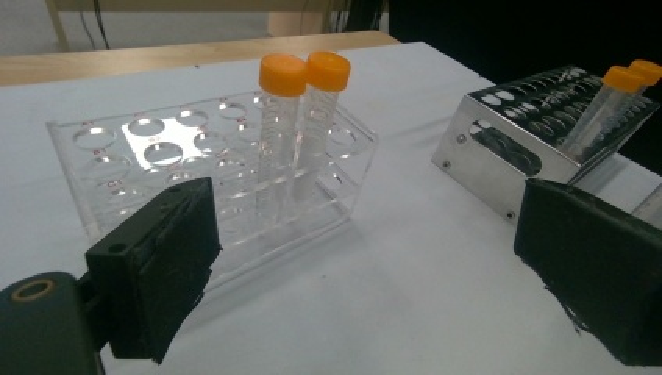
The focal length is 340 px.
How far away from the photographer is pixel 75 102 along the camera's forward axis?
0.947ft

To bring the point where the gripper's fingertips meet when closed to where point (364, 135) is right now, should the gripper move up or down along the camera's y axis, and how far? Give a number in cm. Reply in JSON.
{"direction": "up", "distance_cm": 3.9}

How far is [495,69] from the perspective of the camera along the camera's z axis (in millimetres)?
1099

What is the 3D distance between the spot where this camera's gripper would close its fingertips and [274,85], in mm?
67

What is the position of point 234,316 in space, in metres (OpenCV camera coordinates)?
(-0.053, 0.071, 0.186)

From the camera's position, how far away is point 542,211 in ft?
0.279

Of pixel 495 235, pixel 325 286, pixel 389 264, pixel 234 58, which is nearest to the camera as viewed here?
pixel 325 286

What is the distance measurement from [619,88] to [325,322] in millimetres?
249

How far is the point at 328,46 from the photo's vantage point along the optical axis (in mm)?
543

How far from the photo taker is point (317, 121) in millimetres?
173

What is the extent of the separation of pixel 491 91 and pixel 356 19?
134.6 cm

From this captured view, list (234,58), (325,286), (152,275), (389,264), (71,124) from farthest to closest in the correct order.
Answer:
(234,58), (389,264), (325,286), (71,124), (152,275)

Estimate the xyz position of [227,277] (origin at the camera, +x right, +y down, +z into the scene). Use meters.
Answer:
(-0.062, 0.053, 0.202)

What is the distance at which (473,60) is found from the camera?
1.154 metres

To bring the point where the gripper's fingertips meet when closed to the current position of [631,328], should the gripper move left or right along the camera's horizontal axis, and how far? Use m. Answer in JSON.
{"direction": "right", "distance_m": 0.048}

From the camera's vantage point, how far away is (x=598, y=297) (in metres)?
0.071

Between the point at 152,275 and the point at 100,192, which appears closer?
the point at 152,275

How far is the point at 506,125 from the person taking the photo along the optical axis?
0.264m

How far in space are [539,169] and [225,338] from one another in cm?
24.9

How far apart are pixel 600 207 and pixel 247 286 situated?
6.88 inches

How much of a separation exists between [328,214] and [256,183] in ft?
0.292

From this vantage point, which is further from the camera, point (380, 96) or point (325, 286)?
point (380, 96)

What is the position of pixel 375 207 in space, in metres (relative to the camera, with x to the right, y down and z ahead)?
(0.036, 0.015, 0.270)

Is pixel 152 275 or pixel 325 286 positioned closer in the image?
pixel 152 275

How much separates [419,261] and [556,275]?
0.161 meters

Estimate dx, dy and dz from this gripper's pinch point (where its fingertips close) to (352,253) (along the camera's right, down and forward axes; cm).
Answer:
(0.5, 3.8, 11.9)

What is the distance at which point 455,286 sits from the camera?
0.230 m
